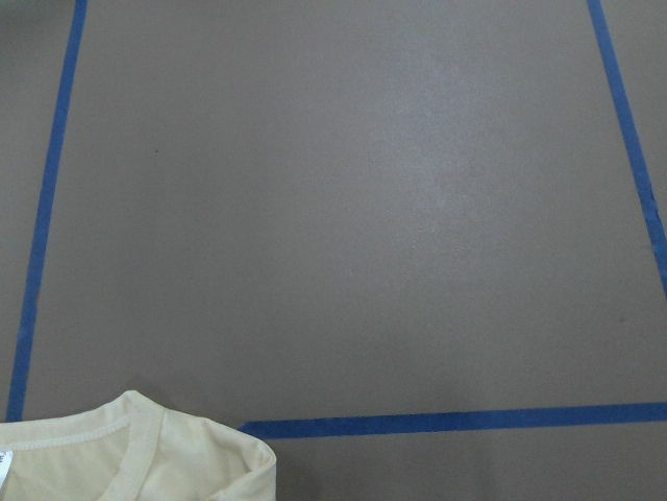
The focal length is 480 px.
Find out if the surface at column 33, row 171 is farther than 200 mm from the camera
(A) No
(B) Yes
(B)
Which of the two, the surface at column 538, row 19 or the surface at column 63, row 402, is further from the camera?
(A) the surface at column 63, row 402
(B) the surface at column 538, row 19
(B)
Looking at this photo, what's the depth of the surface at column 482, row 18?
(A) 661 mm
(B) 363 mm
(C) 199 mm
(B)
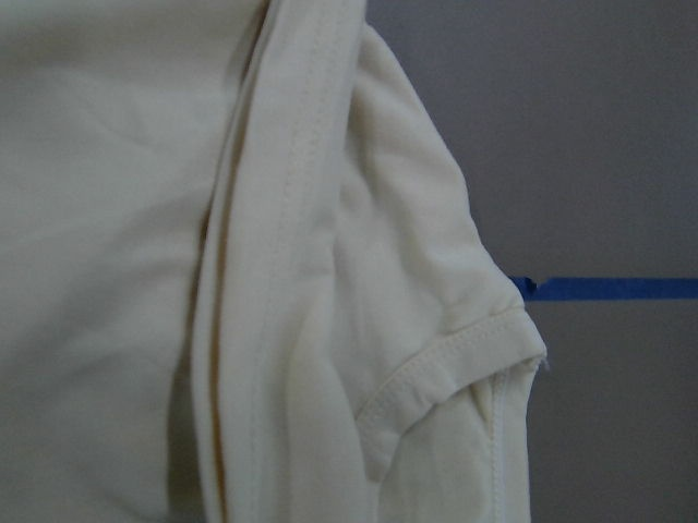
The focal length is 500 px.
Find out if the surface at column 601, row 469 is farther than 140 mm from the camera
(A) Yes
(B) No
(A)
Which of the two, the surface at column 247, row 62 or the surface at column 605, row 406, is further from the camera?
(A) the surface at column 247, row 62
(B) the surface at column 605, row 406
(B)
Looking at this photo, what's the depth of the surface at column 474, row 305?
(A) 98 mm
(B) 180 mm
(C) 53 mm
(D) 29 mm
(B)
